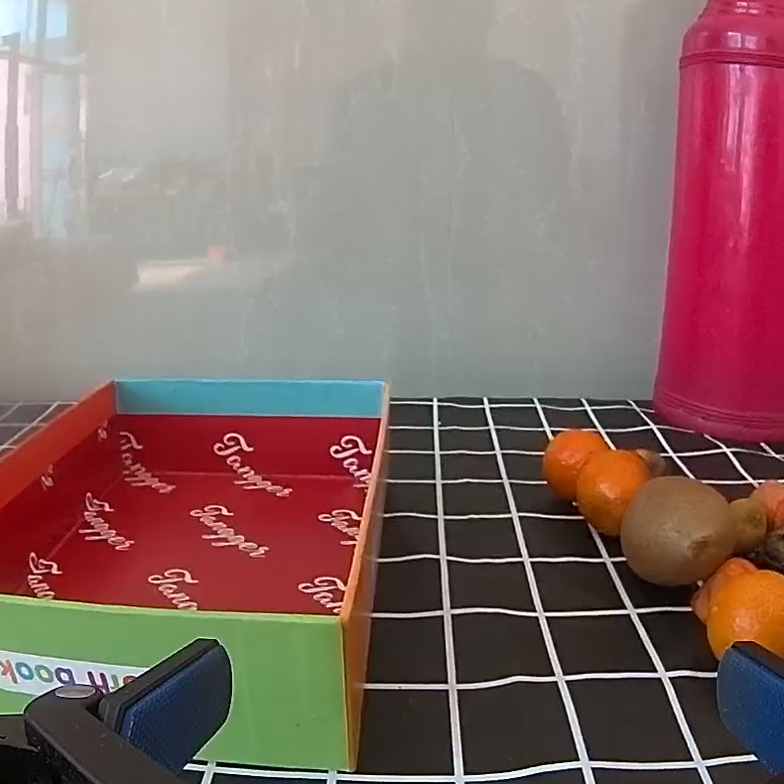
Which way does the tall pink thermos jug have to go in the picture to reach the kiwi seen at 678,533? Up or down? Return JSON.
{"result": "down"}

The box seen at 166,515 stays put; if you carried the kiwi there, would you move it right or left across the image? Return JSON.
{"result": "left"}

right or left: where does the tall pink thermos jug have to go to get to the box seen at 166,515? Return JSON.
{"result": "left"}

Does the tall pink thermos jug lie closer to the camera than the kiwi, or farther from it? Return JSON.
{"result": "farther"}

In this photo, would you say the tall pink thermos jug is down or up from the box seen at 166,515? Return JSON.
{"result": "up"}

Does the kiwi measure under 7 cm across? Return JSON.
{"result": true}

